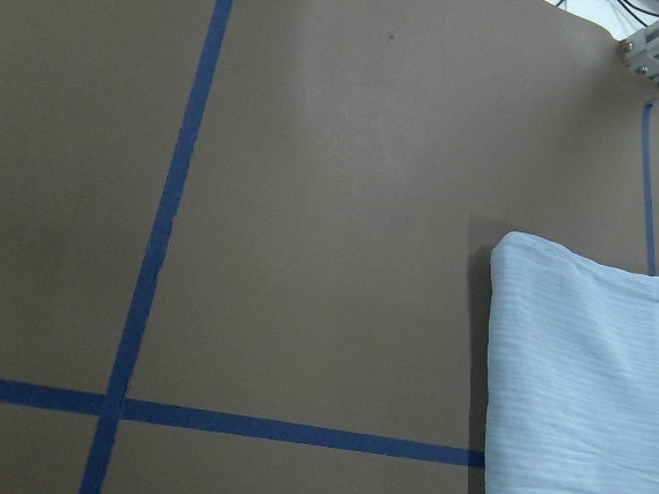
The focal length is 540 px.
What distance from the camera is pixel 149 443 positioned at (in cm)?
26.5

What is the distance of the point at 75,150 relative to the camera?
286 millimetres

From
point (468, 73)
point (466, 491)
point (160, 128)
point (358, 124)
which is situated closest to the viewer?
point (160, 128)

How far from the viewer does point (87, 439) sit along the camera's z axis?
10.02 inches

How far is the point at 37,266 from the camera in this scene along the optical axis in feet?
0.868

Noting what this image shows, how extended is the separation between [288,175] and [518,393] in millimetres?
205

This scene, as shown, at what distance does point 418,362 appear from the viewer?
0.337 meters

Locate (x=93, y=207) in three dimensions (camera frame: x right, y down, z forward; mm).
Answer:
(-122, -20, 282)

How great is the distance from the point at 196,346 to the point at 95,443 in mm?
64

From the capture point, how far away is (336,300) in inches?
12.79

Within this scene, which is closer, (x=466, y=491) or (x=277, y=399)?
(x=277, y=399)

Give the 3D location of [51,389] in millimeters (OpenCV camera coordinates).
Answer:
(-129, 66, 254)

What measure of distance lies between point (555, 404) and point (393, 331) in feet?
0.423

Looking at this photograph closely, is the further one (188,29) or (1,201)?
(188,29)

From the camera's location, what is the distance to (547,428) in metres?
0.352

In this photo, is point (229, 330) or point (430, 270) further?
point (430, 270)

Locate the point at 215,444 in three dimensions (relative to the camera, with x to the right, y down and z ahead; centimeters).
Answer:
(-5.8, 10.1, 27.7)

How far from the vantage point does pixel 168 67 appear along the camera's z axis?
32.0 centimetres

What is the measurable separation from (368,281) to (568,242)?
0.610 feet

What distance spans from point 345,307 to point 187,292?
94 millimetres

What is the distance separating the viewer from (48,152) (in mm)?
280

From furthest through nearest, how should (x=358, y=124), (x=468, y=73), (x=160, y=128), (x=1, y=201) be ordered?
(x=468, y=73)
(x=358, y=124)
(x=160, y=128)
(x=1, y=201)

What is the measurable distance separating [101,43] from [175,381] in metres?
0.192
